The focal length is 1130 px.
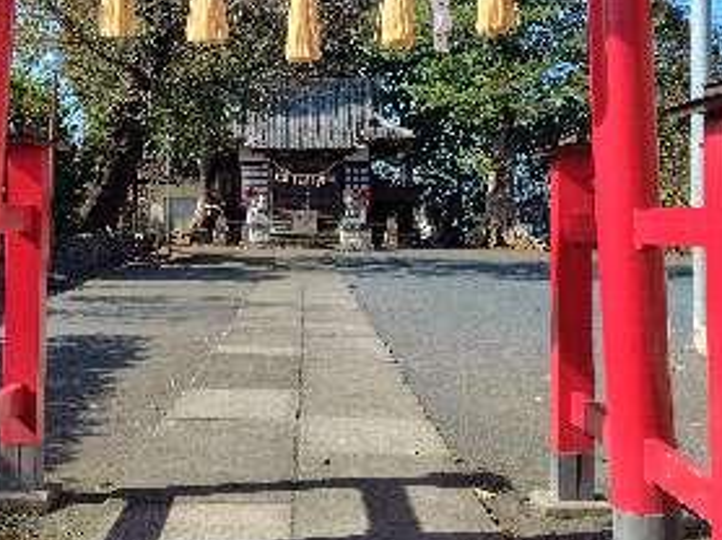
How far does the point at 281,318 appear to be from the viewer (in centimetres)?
1374

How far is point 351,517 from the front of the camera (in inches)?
193

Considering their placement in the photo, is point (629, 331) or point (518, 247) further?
point (518, 247)

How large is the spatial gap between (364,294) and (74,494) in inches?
507

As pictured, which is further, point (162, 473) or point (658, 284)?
point (162, 473)

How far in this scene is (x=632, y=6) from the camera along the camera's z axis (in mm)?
4261

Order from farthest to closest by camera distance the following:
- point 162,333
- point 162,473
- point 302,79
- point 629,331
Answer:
1. point 302,79
2. point 162,333
3. point 162,473
4. point 629,331

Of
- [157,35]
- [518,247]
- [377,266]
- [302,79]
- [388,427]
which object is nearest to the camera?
[388,427]

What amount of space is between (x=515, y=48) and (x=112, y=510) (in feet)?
109

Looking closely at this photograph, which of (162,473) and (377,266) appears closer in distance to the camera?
(162,473)

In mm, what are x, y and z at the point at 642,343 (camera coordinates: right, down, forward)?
(1020, 260, 4225)

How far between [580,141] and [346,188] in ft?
106

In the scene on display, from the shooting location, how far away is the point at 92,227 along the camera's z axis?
24228mm

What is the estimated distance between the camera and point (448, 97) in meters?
37.0

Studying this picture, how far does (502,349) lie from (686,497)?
793cm

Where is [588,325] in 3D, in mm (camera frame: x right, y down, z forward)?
(1017, 241, 5203)

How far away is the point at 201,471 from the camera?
226 inches

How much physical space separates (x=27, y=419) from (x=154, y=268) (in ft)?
60.8

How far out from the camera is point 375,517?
16.1 feet

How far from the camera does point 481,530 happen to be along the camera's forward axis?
4747 millimetres

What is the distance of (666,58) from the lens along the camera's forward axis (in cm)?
3728

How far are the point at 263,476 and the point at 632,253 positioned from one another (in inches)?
92.2

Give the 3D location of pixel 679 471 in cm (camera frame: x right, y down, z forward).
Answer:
(101, 63, 376)
